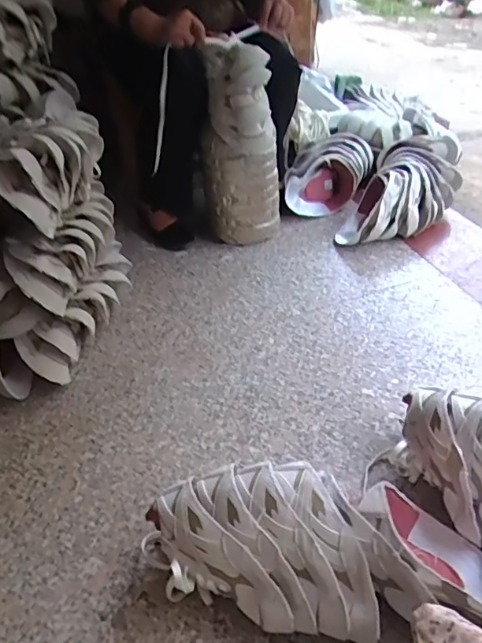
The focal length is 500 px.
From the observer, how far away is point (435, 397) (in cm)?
74.4

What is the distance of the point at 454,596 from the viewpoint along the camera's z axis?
0.581 meters

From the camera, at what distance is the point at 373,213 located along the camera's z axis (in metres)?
1.280

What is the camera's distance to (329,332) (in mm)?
1061

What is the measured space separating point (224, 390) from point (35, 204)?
476mm

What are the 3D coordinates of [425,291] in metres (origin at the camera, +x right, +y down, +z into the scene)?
(0.426, -0.068, 1.149)

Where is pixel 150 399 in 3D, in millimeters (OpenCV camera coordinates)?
(-173, 149, 947)

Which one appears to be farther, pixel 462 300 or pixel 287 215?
pixel 287 215

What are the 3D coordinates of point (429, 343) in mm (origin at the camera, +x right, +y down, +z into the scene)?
(385, 44, 1016)

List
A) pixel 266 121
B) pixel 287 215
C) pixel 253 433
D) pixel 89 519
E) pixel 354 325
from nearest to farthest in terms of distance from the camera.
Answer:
pixel 89 519 < pixel 253 433 < pixel 354 325 < pixel 266 121 < pixel 287 215

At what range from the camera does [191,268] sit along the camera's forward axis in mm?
1300

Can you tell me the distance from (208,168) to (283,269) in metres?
0.329

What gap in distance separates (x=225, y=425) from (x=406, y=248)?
715mm

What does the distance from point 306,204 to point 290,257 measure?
9.60 inches

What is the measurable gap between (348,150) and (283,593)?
1331 mm

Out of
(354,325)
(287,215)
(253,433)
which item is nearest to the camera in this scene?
(253,433)

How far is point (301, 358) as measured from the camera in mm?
1004

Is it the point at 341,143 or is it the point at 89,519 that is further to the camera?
the point at 341,143

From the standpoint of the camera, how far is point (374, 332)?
105.4 cm

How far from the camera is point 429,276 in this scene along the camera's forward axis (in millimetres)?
1202

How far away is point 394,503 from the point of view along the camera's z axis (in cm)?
71.3

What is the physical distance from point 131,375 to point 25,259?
29.7 centimetres

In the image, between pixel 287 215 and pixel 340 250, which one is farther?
pixel 287 215
